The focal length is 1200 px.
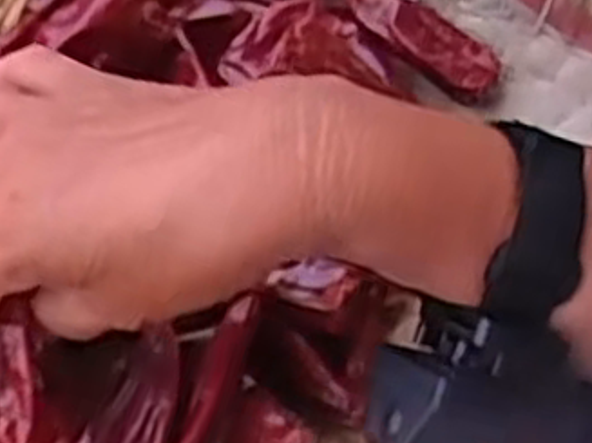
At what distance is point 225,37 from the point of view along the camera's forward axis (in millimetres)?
489

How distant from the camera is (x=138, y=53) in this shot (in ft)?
1.520

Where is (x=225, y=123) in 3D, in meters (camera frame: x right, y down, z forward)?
(-0.019, -0.027, 0.330)

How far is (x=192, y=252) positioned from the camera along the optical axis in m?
0.327

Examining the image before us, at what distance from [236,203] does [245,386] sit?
0.461ft

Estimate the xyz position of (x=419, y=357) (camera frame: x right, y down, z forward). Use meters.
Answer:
(0.037, 0.040, 0.354)

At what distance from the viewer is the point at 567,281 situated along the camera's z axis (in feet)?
1.171

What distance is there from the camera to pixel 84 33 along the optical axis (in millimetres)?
451

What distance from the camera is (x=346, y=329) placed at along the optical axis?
1.488ft

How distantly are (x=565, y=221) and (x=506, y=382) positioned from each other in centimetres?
5.0

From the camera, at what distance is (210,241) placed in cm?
32.5

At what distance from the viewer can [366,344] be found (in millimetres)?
463

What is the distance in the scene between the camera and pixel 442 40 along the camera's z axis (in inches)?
20.28

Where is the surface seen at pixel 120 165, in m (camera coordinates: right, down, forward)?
(-0.048, -0.016, 0.334)

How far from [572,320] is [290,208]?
10.1 cm
